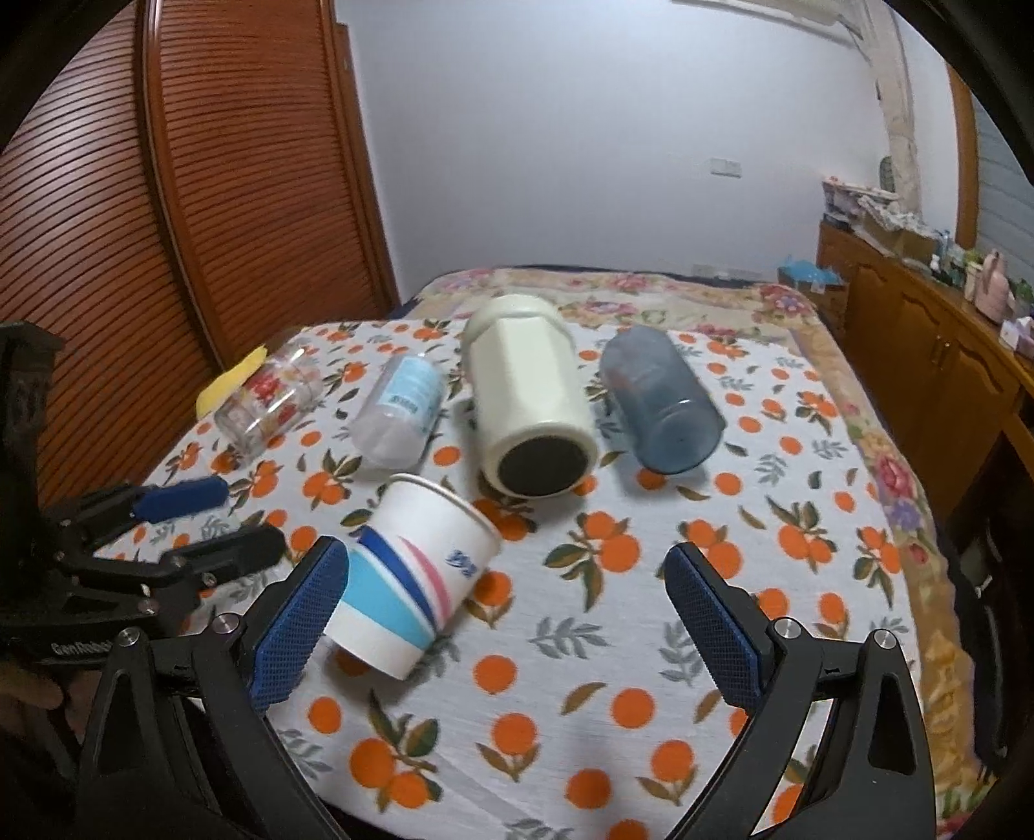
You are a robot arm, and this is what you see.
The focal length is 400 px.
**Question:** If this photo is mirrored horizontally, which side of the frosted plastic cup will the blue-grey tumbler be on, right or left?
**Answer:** Left.

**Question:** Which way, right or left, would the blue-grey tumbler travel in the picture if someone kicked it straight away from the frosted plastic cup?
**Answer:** Right.

